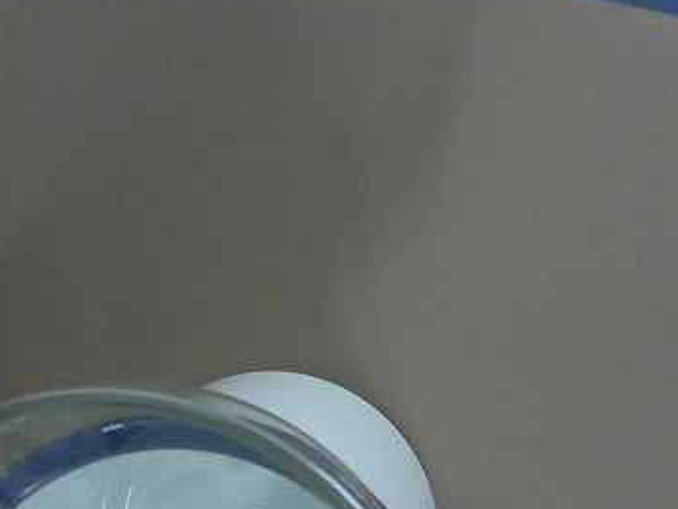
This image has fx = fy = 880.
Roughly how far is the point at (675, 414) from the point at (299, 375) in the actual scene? About 11.3 cm, straight-line.
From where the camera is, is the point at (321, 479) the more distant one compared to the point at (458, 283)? No
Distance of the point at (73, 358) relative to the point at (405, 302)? That's roughly 10.7 cm.
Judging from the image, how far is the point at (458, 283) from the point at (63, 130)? I'd say 13.3 cm.
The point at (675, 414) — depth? Maybe 25.8 cm.
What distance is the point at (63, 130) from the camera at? Somewhere near 28.1 cm.
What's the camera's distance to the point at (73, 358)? It's about 28.3 cm away.
